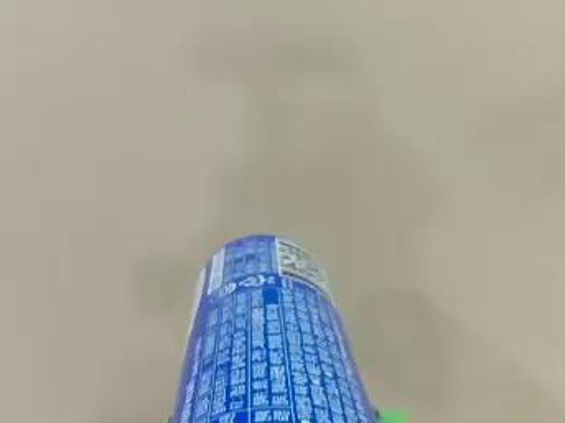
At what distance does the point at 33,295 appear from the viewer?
31.0 centimetres

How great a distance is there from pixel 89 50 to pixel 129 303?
0.458 ft

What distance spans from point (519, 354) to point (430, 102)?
0.508ft

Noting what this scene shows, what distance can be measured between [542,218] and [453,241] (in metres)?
0.057

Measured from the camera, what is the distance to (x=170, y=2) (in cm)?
30.3

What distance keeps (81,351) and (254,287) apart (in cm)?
19.0

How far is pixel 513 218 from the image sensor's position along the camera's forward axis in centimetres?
32.0

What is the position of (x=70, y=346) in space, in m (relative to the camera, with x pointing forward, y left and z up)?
(0.314, 0.120, -0.074)

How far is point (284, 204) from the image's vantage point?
31.3 cm

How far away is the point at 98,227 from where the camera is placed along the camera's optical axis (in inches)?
12.18

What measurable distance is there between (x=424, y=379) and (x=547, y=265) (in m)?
0.098

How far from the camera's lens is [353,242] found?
317 millimetres

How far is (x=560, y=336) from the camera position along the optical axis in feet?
1.073

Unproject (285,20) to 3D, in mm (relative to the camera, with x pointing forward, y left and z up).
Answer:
(307, -2, 102)

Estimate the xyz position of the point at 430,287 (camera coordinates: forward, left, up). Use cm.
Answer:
(32.1, -8.2, -4.1)

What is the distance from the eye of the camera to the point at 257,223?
31.3 centimetres

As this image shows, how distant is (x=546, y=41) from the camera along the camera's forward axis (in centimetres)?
31.4

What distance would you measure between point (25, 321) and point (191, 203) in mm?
117
